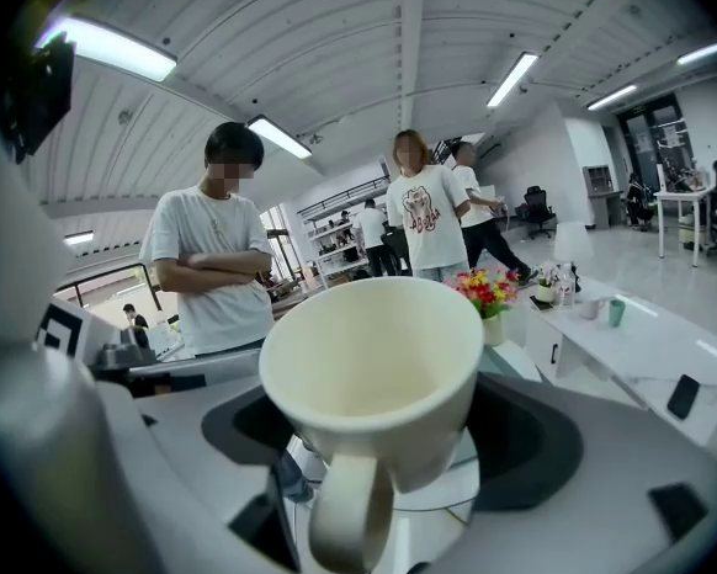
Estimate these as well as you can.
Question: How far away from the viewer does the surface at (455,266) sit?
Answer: 100.4 cm

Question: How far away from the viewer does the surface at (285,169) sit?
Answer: 298.0 cm

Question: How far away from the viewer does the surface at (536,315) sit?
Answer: 68.0 cm

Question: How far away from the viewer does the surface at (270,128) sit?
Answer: 151.8 cm

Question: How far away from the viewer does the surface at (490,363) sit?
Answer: 32.7 cm

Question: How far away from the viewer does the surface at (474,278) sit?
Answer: 35.7 cm

